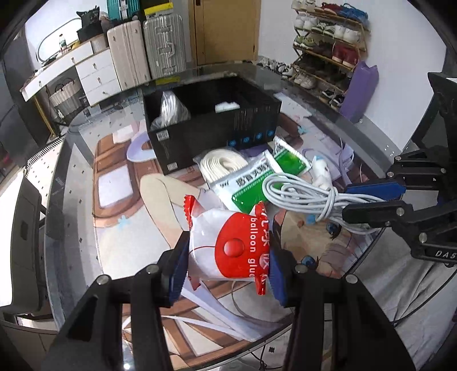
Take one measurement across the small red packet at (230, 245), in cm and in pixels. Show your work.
Actual span ~ 4.6 cm
Endpoints: (189, 241), (269, 249)
Span in pixels = sqrt((269 - 189)**2 + (249 - 241)**2) = 80 px
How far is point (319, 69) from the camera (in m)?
1.139
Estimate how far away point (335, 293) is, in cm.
5.6
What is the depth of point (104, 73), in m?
0.990
